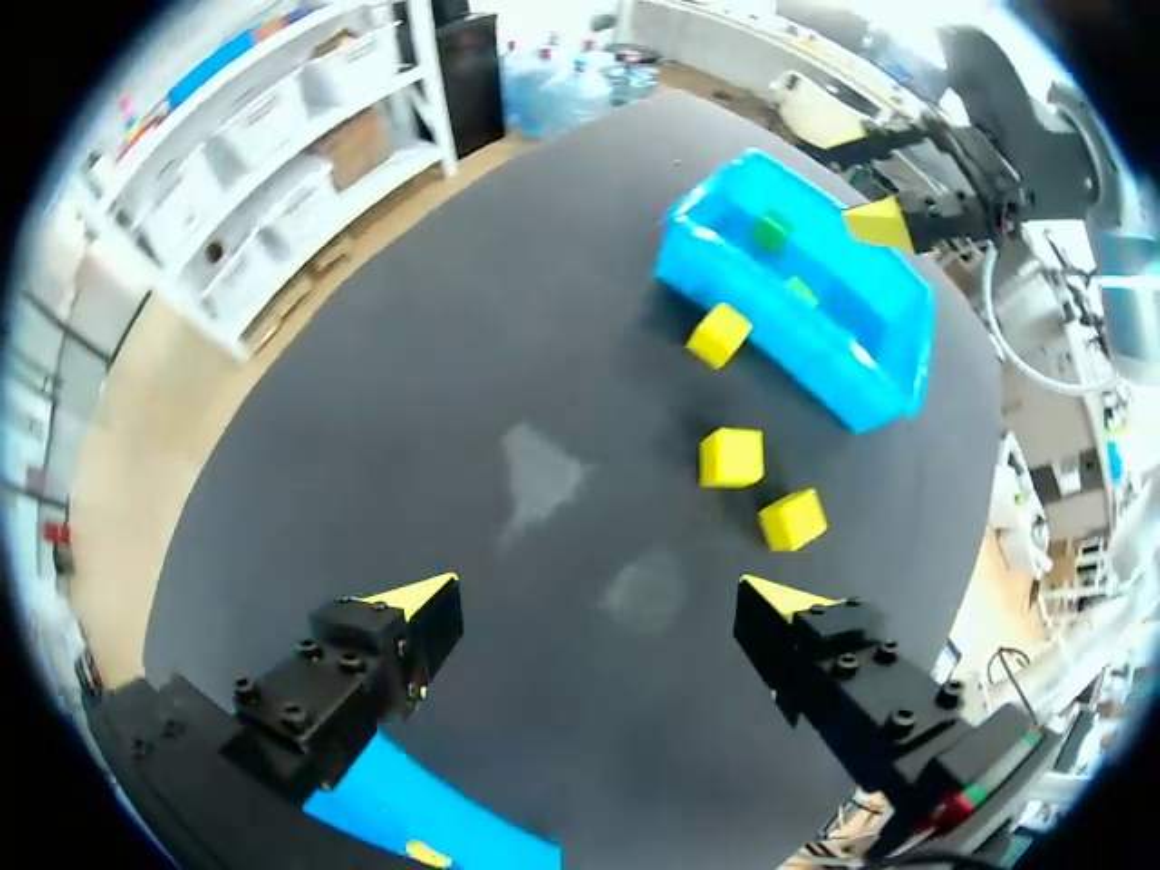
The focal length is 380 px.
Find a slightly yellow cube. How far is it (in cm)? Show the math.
Pixel: (731, 454)
Opposite edges: (732, 428), (732, 486)
Size in pixels = 486 - 428 = 58 px
True size: about 3.6 cm
Depth = focal length * true size / size in pixels = 380 * 3.6 / 58 = 23.6 cm
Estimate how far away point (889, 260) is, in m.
0.25
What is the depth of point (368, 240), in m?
1.09
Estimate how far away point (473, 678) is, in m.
0.20
